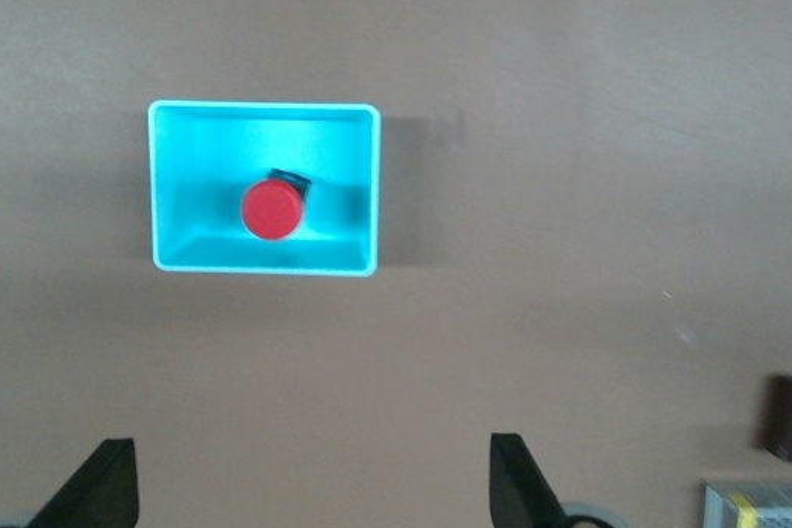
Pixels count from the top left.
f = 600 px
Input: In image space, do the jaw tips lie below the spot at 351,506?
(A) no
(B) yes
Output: (A) no
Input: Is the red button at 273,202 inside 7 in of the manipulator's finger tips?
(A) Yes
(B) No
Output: (B) No
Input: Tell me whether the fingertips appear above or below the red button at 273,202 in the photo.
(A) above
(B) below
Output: (B) below
